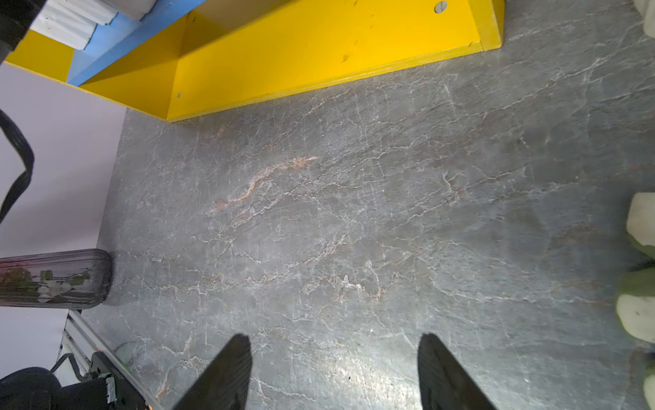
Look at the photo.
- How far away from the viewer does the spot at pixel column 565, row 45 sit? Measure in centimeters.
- Roughly 17.6 centimeters from the viewpoint.
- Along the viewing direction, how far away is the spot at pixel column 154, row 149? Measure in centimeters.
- About 53.2 centimeters from the camera.
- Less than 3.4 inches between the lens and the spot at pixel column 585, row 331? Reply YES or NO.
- NO
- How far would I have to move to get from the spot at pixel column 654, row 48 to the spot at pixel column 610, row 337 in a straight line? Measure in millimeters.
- It's about 147 millimeters.
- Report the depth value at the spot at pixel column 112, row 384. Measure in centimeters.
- Roughly 46.3 centimeters from the viewpoint.
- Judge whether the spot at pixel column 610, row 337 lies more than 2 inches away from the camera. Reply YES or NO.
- YES
